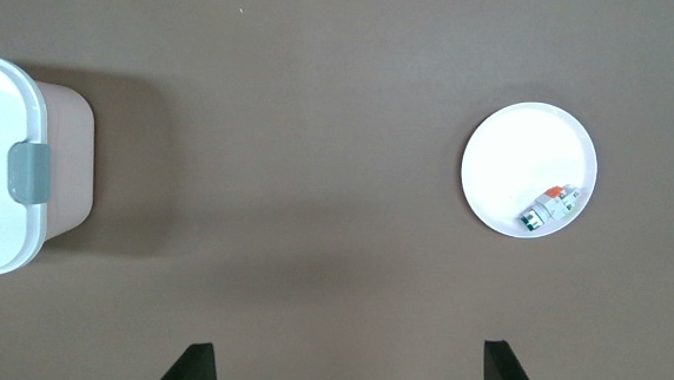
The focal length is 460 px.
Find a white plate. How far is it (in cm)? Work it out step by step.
Position in the image: (530, 148)
Edges: (461, 170), (596, 170)
Span in pixels = 596 - 461 = 135 px
Physical span ≈ 18.5 cm
Distance = focal length · physical span / span in pixels = 460 · 18.5 / 135 = 63.0 cm
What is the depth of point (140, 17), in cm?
61.0
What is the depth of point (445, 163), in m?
0.634
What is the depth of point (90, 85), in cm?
62.2
